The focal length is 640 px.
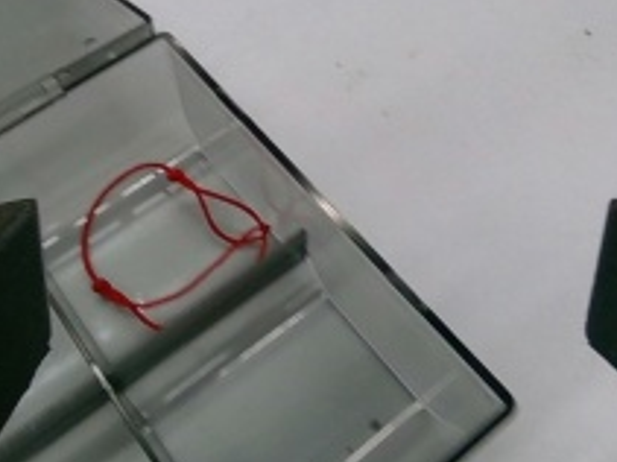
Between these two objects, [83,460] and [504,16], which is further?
[504,16]

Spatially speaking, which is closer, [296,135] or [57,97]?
[57,97]

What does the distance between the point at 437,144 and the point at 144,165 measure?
0.092 meters

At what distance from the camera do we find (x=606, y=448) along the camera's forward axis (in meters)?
0.165

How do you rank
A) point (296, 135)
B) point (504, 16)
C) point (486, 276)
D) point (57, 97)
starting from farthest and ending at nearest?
point (504, 16)
point (296, 135)
point (486, 276)
point (57, 97)

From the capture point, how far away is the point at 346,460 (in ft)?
0.527

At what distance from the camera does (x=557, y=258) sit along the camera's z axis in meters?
0.187

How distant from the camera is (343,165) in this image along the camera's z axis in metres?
0.200

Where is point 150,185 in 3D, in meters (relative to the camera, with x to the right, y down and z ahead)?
(-0.049, -0.014, 0.193)

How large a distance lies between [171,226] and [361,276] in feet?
0.205

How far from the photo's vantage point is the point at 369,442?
6.41 inches

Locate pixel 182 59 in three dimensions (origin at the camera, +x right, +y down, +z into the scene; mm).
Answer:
(-33, -45, 165)

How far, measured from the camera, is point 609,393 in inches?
6.72

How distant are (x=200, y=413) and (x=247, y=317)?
2.8 centimetres

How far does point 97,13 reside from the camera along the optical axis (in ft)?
0.659

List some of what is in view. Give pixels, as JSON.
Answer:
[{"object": "clear plastic box", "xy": [384, 416]}]

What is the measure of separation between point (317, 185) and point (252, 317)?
0.155ft

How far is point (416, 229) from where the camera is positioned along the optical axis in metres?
0.191
